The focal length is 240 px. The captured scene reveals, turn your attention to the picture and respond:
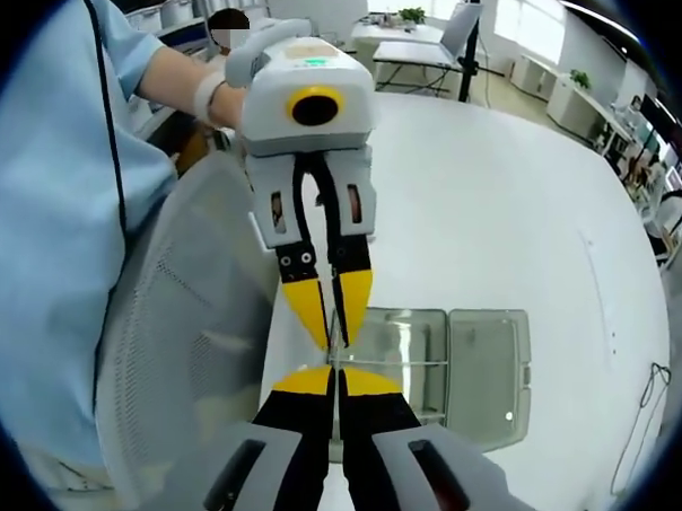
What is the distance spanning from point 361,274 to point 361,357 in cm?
14.6

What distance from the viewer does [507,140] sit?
439 mm

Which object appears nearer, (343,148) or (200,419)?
(343,148)

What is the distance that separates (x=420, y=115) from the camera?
0.487m

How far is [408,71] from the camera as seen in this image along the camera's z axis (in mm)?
1825

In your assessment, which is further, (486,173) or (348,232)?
(486,173)

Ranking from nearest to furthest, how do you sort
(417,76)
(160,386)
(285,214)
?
(285,214), (160,386), (417,76)

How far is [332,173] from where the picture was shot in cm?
14.4

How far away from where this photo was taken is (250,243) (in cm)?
29.1

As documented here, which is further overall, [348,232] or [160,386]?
[160,386]

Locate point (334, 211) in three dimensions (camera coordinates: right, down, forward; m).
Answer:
(-0.004, -0.028, 0.148)

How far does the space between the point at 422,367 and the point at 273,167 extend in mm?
243

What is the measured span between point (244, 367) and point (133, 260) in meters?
0.194

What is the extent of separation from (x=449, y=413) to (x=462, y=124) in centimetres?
58.8

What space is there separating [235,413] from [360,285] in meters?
0.264

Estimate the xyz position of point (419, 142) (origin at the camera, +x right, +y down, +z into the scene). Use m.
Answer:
(0.158, -0.229, 0.427)

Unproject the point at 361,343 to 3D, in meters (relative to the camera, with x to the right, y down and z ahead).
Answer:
(0.024, 0.099, 0.255)

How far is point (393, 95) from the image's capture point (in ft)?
1.816

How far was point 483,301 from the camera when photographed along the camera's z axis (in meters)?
0.264

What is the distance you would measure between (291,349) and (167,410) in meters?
0.170

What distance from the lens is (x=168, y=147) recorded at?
1.030 metres

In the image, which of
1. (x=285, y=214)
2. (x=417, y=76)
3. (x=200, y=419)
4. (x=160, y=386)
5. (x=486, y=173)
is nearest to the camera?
(x=285, y=214)

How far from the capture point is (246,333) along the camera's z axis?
28.6 cm
